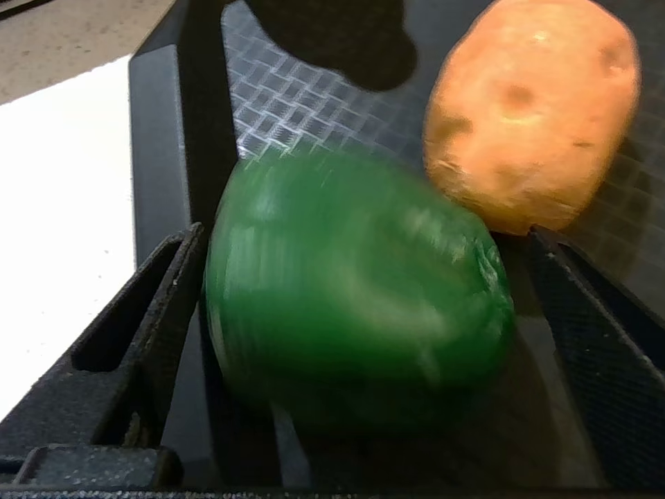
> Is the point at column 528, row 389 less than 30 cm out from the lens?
Yep.
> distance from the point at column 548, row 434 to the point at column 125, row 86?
Approximately 242 mm.
